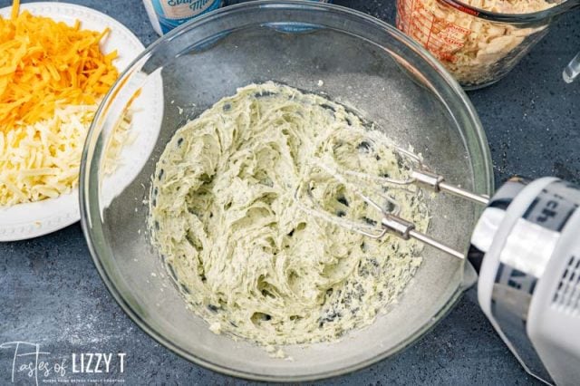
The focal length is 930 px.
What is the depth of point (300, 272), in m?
0.632
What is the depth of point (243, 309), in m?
0.628
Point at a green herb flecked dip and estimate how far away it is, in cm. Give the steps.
Position in the image: (272, 226)
Edge pixels: (193, 120), (370, 322)
Size in the image = √((370 - 193)² + (322 - 120)²) = 269 px
Physical size ≈ 18.5 cm
Distance from the camera = focal length × physical size / size in the image = 930 × 18.5 / 269 = 64.0 cm
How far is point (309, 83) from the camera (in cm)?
67.3
